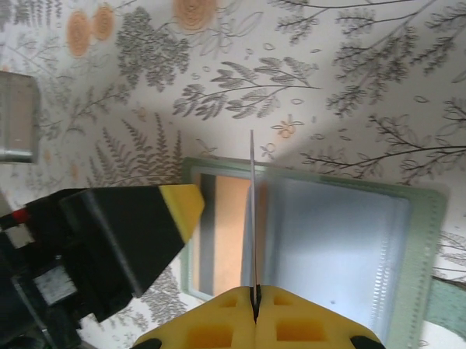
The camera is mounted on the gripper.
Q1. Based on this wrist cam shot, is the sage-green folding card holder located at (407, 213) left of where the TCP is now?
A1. No.

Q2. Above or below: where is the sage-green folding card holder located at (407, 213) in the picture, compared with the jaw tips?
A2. Above.

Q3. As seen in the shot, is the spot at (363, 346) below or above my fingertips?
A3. Below.

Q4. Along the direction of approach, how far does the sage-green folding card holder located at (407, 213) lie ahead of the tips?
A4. About 5.5 centimetres.

